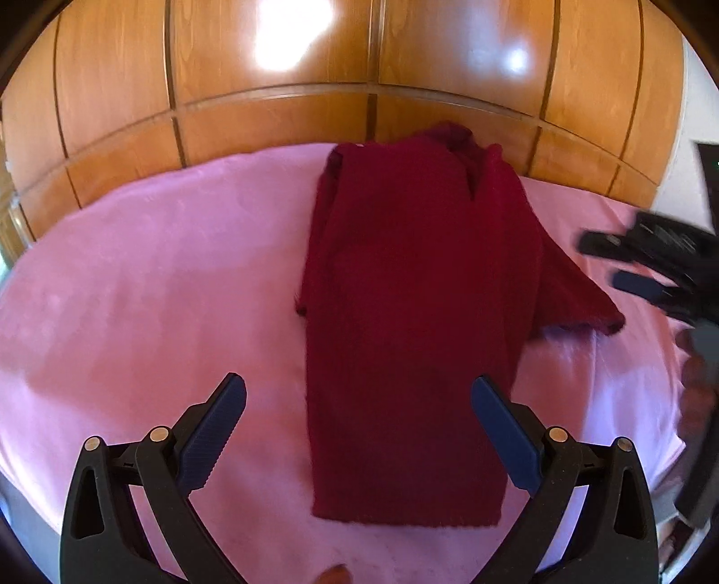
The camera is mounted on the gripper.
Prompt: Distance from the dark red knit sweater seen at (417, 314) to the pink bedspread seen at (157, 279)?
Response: Approximately 24.4 centimetres.

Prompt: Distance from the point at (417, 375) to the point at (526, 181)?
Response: Approximately 52.3 centimetres.

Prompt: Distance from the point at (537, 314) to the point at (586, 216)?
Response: Approximately 39.4 centimetres.

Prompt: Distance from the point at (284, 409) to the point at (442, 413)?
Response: Approximately 9.3 centimetres.

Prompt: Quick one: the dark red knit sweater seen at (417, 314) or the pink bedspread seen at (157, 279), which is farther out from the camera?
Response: The pink bedspread.

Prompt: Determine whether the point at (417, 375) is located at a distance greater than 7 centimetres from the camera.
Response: Yes.

